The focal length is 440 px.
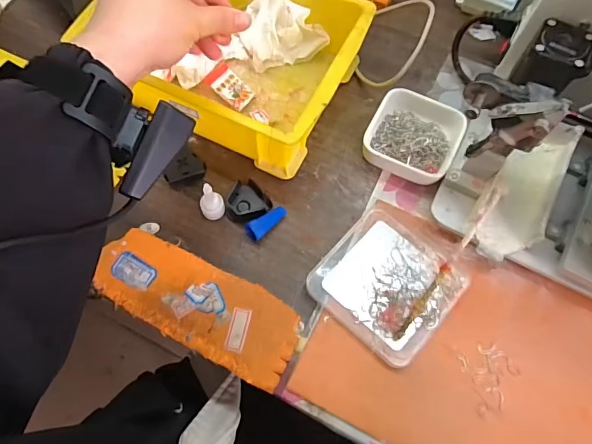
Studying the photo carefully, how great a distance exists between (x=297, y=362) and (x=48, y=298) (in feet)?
0.632

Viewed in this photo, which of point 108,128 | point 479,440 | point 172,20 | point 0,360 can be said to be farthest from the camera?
point 479,440

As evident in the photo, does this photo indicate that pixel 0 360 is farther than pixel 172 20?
No

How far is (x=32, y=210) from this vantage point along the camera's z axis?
228 mm

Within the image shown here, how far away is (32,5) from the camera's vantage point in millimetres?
522

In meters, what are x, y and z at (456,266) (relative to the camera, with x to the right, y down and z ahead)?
(0.140, 0.039, 0.391)

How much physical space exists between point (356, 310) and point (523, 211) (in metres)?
0.173

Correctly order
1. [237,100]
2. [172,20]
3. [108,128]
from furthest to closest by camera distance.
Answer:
[237,100], [172,20], [108,128]

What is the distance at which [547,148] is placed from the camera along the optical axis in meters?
0.410

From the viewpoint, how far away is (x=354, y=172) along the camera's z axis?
0.432 meters

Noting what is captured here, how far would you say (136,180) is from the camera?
0.965ft

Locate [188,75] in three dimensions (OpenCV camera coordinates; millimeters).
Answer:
(-111, -151, 447)

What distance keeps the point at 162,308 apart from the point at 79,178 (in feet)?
0.495

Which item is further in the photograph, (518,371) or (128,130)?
(518,371)

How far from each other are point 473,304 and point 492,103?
0.167 m

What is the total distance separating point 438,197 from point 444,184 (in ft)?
0.043

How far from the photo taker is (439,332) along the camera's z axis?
14.52 inches

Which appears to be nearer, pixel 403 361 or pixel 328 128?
pixel 403 361

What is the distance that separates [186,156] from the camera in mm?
409

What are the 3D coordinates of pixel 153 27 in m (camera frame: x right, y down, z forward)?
(-0.093, -0.126, 0.282)

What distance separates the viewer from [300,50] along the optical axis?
469 millimetres

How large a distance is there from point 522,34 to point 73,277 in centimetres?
41.6

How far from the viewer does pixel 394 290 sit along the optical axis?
37.9 centimetres
